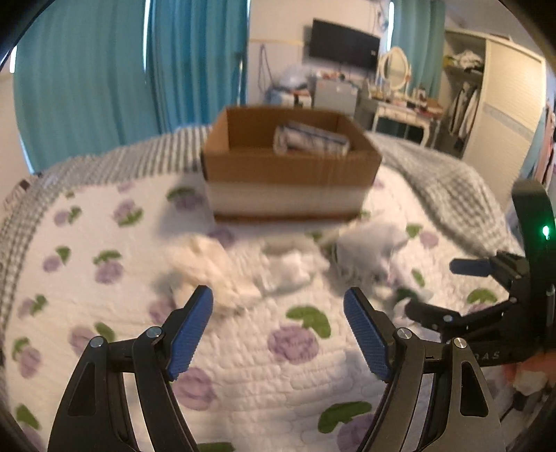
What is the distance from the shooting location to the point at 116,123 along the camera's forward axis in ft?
3.298

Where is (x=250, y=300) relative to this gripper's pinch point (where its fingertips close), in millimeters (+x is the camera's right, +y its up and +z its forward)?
(-22, -23, 50)

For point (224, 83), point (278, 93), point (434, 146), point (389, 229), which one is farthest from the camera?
point (434, 146)

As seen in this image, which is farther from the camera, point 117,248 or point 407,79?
point 407,79

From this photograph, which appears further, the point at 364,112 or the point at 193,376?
the point at 364,112

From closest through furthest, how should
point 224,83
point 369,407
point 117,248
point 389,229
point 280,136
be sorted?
point 369,407 → point 389,229 → point 117,248 → point 280,136 → point 224,83

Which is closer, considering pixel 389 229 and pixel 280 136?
pixel 389 229

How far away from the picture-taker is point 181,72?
142.9cm

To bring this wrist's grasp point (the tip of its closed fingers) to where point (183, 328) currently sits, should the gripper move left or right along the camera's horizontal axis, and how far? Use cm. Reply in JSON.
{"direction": "left", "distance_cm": 3.8}

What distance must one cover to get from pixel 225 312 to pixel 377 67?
7.973ft

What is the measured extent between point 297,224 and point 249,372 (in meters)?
0.191

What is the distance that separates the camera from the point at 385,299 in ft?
0.692

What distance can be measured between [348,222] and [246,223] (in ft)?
0.461

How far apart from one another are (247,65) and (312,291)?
6.747 ft

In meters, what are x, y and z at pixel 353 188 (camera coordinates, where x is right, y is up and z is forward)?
(0.093, 0.054, 0.240)

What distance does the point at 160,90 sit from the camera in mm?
1455

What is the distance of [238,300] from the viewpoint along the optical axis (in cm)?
17.2

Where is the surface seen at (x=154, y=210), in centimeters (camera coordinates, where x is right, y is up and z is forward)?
(-18.3, 3.6, 28.6)

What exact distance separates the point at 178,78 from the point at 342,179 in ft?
6.889

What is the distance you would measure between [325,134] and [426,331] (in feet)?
0.956

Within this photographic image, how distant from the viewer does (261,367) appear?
16.2cm

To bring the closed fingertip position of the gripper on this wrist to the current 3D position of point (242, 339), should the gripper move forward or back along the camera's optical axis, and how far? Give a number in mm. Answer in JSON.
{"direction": "forward", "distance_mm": 49}

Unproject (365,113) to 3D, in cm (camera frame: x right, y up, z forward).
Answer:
(88.3, 119.5, 174.9)

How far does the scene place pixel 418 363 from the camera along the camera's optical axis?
5.4 centimetres

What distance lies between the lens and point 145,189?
1.029ft

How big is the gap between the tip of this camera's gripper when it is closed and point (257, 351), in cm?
8.4

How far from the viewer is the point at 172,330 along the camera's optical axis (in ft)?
0.242
